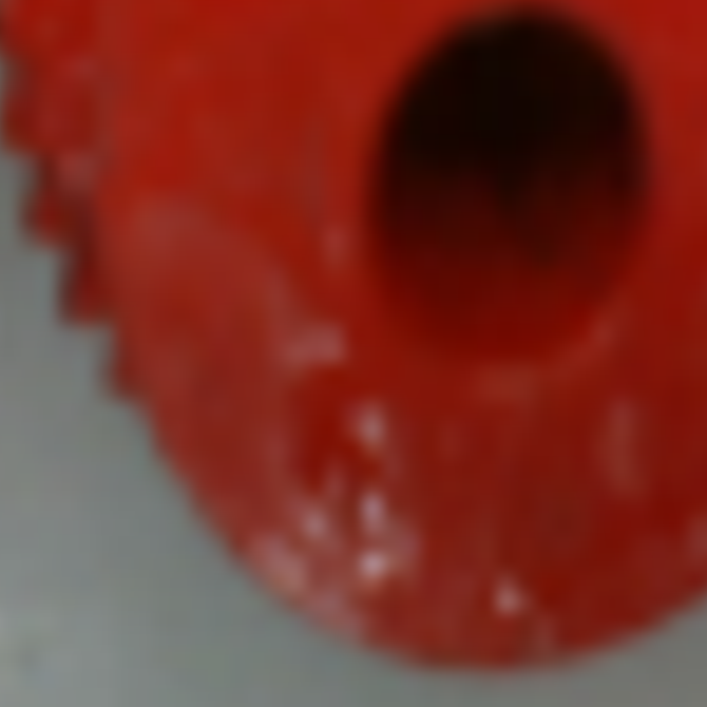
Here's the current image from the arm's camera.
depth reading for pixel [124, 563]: 33.9cm
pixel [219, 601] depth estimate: 34.2cm
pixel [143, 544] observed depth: 33.7cm
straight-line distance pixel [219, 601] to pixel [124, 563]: 2.5cm
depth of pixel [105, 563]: 33.9cm
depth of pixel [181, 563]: 33.8cm
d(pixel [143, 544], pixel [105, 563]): 1.1cm
